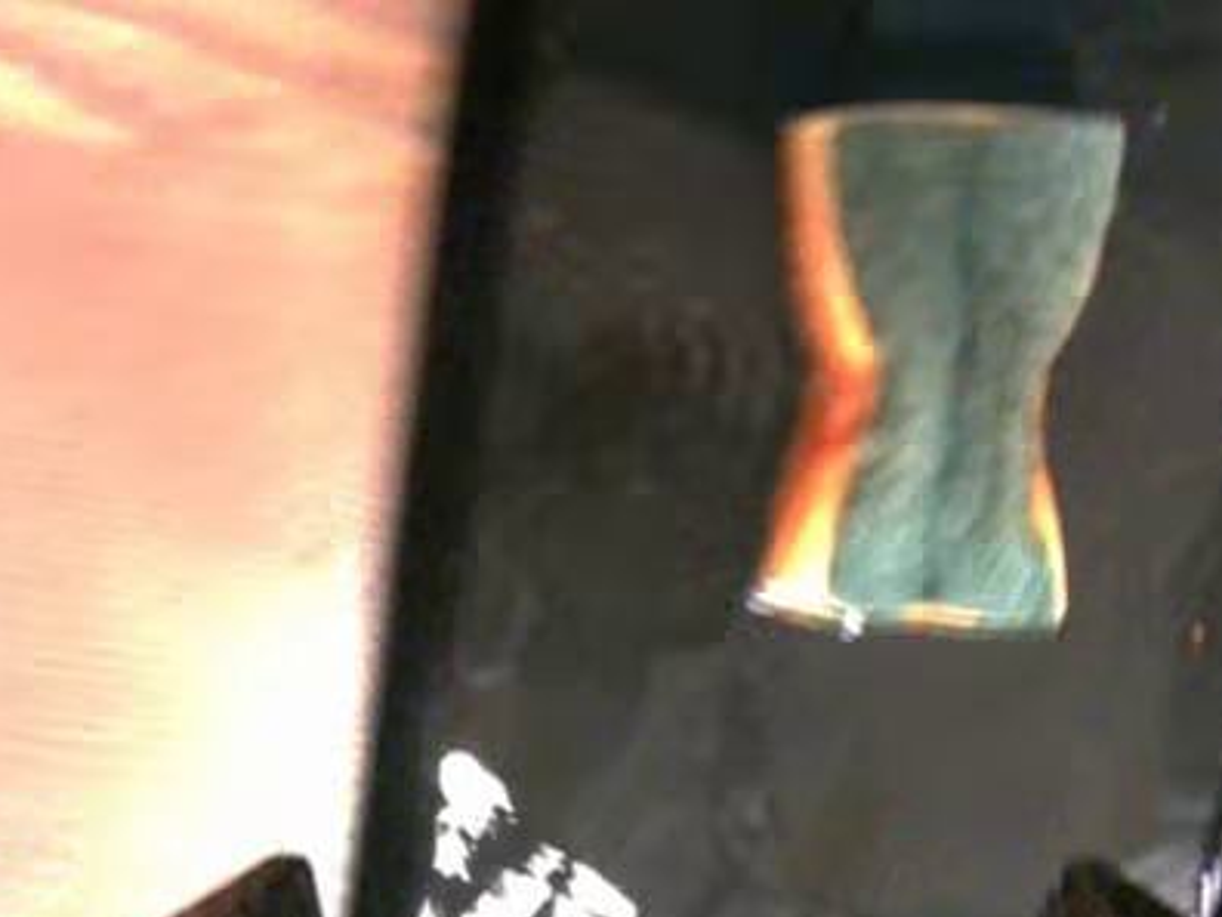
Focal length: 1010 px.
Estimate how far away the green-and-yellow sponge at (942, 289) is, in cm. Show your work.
Actual span: about 8.7 cm
Edges: (917, 630), (957, 104)
Span in the image = sqrt((957 - 917)^2 + (630 - 104)^2) = 528 px
Depth = focal length * actual span / span in the image = 1010 * 8.7 / 528 = 16.6 cm
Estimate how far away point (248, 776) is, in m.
0.202
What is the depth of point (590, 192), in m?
0.184
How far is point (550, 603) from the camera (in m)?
0.197
